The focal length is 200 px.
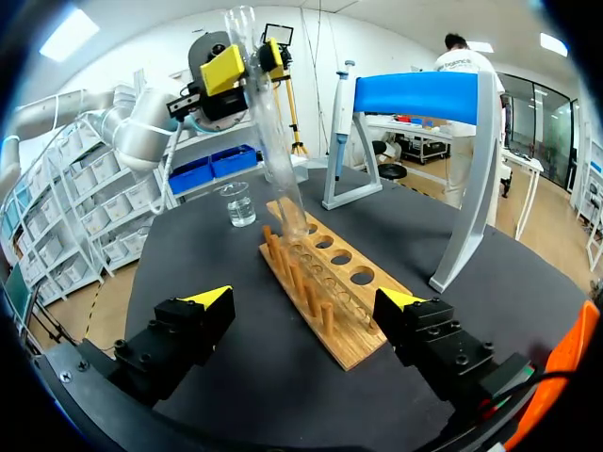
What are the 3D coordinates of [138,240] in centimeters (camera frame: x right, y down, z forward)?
(-166.3, 20.6, 144.5)

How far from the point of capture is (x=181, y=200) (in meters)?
1.778

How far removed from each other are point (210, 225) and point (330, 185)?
0.302 m

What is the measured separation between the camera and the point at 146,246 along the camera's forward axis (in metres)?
0.414

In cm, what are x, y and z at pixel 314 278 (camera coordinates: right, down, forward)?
(1.2, 7.7, 25.6)

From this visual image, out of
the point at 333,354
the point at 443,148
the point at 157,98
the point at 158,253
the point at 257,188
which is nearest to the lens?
the point at 333,354

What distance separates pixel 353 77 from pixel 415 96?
0.428ft

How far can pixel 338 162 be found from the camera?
0.352m

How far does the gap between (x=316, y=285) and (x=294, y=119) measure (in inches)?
78.38

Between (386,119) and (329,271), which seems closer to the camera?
(329,271)

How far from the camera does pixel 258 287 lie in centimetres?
27.2

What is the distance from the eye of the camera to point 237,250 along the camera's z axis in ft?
1.169

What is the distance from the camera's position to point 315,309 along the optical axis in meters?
0.198

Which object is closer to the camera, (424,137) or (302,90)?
(424,137)

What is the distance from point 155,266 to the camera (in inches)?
13.24

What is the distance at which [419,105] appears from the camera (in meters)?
0.196

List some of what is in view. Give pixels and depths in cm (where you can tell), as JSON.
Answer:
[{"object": "beaker", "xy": [239, 202]}, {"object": "rack", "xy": [325, 282], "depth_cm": 24.8}, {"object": "tube", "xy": [268, 132]}]

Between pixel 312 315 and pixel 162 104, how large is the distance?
0.398 m
